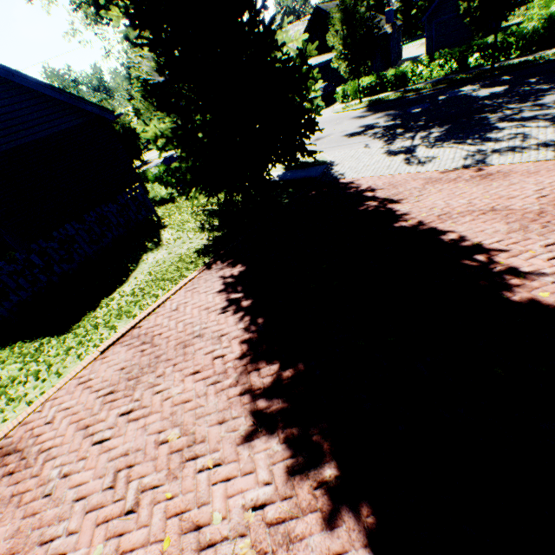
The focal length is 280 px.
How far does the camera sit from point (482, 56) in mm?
17969

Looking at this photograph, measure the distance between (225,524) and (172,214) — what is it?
10074mm

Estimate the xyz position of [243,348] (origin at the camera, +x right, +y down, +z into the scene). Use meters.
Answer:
(-0.56, 1.16, 4.57)

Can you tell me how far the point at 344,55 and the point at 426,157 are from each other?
14326mm

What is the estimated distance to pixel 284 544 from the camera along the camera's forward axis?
7.97ft

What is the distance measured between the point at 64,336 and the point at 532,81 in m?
20.9

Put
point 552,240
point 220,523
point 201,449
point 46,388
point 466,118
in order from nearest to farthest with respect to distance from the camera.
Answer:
point 220,523, point 201,449, point 552,240, point 46,388, point 466,118

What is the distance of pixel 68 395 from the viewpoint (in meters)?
4.81

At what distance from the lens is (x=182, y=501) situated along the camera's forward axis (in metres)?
2.93

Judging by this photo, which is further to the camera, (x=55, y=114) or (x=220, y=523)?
(x=55, y=114)

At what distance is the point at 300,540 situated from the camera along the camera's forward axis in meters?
2.42

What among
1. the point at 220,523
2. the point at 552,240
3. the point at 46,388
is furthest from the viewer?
the point at 46,388

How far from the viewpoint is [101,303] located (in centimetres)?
752

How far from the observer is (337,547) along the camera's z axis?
91.2 inches

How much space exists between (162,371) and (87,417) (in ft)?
4.00

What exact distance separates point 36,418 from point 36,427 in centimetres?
22

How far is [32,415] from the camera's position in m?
4.66

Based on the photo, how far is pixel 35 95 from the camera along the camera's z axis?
31.6ft

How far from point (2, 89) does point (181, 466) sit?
12784mm

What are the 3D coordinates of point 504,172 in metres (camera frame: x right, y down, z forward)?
(6.35, -2.95, 7.77)

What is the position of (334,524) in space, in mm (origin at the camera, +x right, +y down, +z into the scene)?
(501, 2174, 2445)

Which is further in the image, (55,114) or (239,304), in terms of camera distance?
(55,114)

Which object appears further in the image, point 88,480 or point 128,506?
point 88,480
